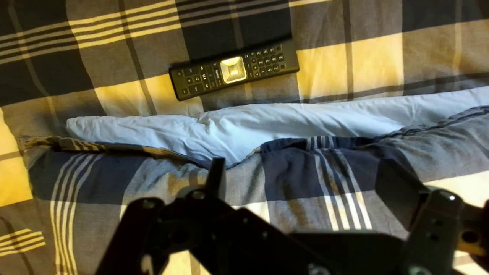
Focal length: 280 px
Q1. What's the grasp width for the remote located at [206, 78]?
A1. My estimate is 4.7 centimetres.

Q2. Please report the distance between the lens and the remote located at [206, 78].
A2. Looks like 41.0 centimetres.

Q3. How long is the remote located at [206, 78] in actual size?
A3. Probably 18.7 centimetres.

